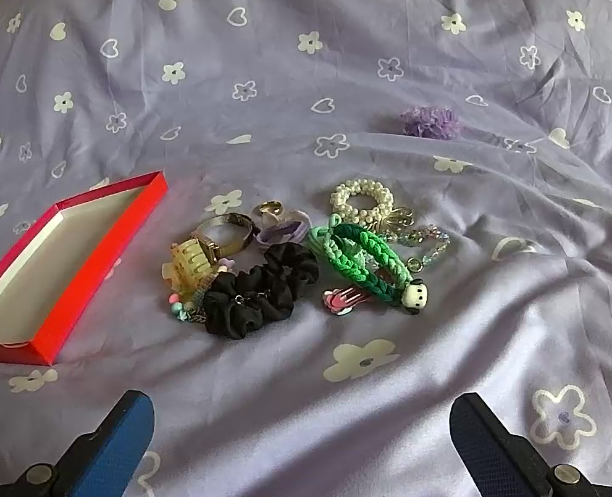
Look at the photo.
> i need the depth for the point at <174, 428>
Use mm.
roughly 178 millimeters
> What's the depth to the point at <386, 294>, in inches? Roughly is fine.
roughly 9 inches
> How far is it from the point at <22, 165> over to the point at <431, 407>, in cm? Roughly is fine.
roughly 83 centimeters
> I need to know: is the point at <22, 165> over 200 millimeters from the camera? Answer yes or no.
yes
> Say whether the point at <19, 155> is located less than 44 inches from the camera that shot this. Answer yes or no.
yes
